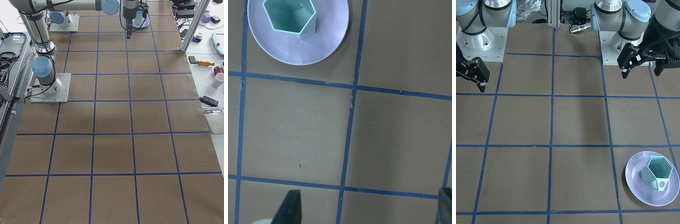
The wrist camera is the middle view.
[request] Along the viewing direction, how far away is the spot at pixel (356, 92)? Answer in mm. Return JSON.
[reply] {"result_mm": 495}
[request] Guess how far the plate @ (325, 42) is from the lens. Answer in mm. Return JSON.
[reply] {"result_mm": 473}
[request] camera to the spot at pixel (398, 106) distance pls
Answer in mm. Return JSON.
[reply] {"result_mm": 496}
